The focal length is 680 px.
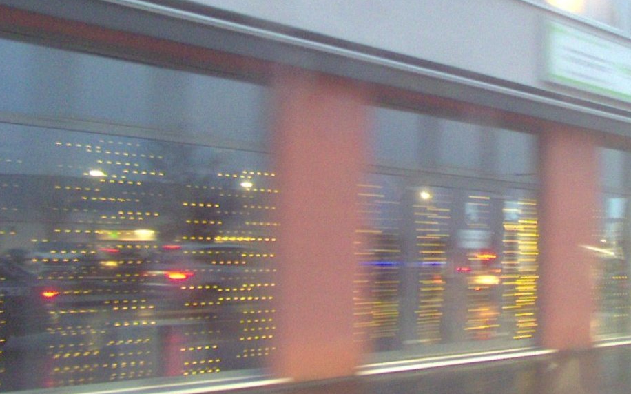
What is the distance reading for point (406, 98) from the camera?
7623mm

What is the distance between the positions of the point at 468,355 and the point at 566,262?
6.57ft

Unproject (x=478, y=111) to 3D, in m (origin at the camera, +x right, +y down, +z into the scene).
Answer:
(1.98, -1.00, 8.20)

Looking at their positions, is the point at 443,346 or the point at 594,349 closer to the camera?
the point at 443,346

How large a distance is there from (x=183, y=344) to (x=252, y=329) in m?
0.81

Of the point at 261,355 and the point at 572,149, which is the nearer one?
the point at 261,355

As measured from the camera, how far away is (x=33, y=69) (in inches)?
221

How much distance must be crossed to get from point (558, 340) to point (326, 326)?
361 centimetres

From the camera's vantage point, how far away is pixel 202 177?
39.2 ft

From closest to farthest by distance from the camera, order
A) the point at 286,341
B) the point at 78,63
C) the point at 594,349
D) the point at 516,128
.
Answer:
the point at 78,63, the point at 286,341, the point at 594,349, the point at 516,128

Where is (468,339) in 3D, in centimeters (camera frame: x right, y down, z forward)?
(183, 164, 796)

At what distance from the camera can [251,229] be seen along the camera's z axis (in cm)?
673

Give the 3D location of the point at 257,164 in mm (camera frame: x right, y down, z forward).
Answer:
(-563, -309, 6971)

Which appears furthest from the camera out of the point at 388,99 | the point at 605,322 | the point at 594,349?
the point at 605,322

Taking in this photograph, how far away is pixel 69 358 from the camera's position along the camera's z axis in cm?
561

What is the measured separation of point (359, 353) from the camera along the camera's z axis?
6.91 metres

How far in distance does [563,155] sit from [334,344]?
420cm

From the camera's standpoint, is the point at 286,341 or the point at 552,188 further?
the point at 552,188

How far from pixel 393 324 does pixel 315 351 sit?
1.43m

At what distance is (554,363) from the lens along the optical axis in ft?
27.8

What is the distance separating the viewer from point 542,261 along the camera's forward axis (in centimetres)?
874

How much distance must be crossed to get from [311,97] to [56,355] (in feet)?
10.4

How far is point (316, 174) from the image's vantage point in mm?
6813
